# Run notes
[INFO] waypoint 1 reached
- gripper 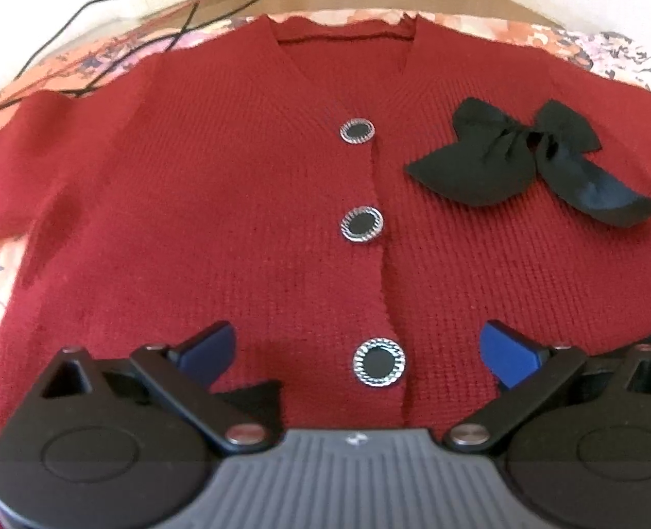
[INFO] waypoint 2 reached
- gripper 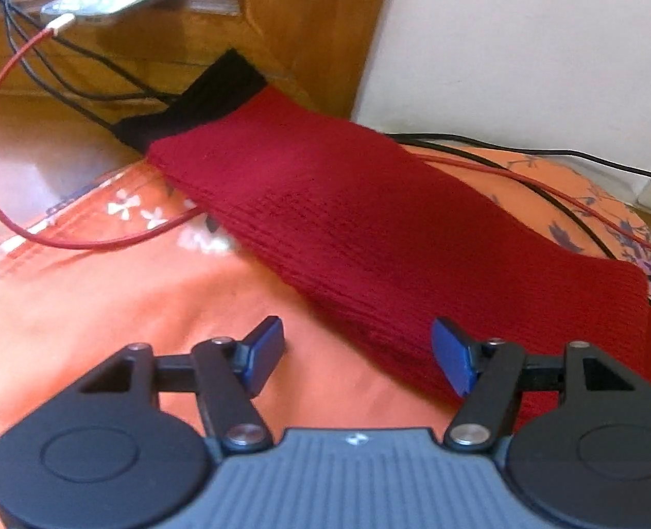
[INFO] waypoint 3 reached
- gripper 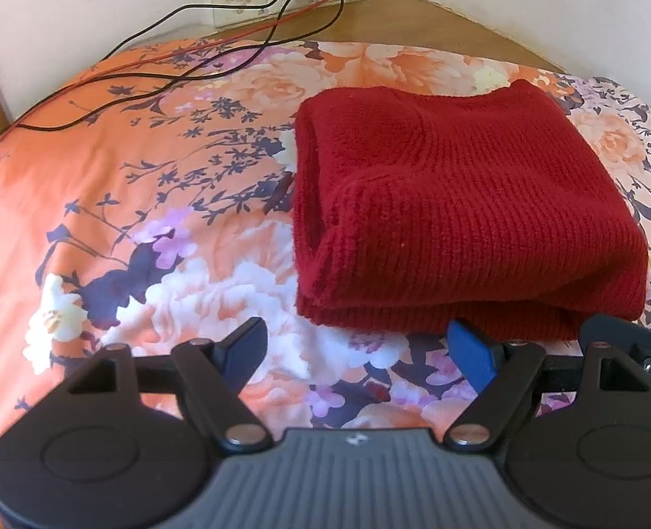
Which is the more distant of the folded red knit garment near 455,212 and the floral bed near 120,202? the floral bed
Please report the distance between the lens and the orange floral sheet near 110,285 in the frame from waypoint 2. 0.174 m
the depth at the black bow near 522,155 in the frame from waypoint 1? 0.216 m
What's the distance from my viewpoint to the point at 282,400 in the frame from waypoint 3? 0.209 m
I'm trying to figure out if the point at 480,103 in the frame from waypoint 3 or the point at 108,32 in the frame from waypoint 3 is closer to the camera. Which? the point at 480,103 in the frame from waypoint 3
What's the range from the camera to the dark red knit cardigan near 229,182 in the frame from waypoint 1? 0.215 m
